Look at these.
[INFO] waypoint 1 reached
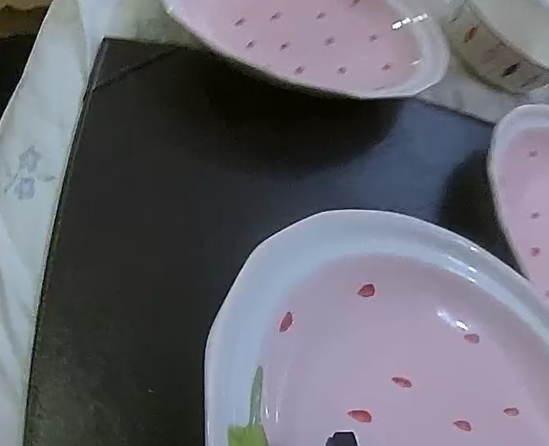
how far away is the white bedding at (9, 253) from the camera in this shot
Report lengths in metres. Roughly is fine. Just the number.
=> 0.22
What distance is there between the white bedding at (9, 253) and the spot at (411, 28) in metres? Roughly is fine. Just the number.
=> 0.30
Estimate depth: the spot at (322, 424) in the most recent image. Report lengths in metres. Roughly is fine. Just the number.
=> 0.13
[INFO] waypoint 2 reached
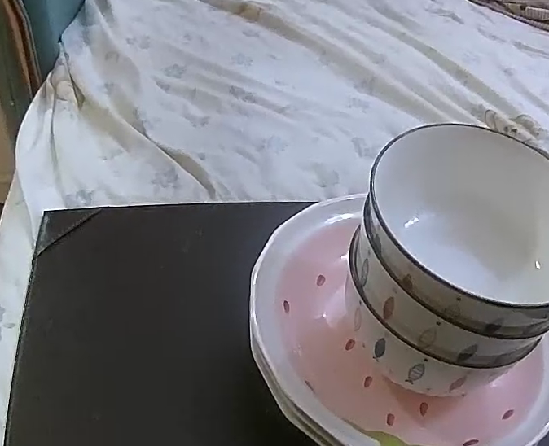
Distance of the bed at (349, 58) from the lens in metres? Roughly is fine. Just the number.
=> 0.58
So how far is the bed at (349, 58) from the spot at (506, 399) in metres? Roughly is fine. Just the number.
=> 0.44
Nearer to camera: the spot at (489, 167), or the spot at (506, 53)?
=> spot at (489, 167)
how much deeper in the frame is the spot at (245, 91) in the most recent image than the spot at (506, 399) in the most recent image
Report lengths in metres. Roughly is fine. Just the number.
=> 0.26
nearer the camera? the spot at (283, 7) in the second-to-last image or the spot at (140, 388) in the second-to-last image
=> spot at (140, 388) in the second-to-last image
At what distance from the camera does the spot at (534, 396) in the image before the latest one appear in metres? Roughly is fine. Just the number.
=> 0.17
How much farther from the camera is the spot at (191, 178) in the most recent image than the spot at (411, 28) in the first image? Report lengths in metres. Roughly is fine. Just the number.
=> 0.06
